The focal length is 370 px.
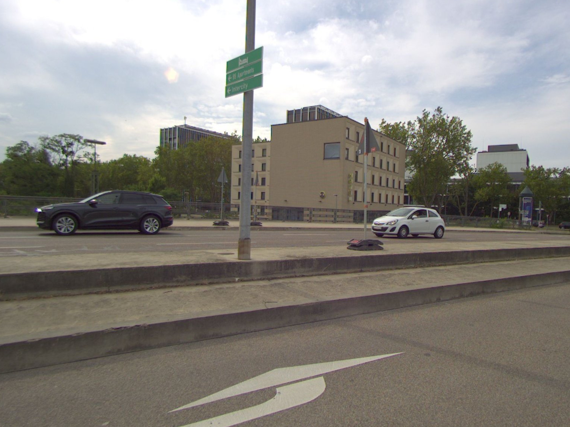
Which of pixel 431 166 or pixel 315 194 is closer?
pixel 315 194

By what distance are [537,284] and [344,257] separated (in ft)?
14.2

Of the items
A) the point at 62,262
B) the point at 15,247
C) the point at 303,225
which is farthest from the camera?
the point at 303,225

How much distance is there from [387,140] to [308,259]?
61.4 metres

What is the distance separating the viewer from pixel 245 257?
20.9 ft

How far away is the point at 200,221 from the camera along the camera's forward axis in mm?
20048

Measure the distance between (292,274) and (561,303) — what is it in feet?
15.1

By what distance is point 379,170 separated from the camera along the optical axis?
61.7 m

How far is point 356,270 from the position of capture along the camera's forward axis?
6.98 meters

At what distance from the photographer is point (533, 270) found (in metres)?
8.09

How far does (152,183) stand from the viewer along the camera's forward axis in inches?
3024

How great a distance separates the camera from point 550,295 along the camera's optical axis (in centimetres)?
671

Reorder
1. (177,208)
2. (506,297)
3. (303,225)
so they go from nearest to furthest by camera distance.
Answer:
(506,297) < (177,208) < (303,225)

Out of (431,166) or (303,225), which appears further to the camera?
(431,166)

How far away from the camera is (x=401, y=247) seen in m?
8.69

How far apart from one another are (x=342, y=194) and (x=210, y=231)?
37.1 meters

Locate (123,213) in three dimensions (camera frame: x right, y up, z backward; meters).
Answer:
(-6.17, 0.01, -14.28)

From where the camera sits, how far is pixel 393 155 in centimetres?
6716

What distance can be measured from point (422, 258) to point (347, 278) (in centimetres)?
277

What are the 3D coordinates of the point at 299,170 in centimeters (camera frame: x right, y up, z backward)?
(219, 614, -5439)

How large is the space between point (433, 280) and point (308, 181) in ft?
155

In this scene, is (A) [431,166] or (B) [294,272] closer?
(B) [294,272]

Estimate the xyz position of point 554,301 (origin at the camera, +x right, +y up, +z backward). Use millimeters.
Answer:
(4722, -1485, -6359)
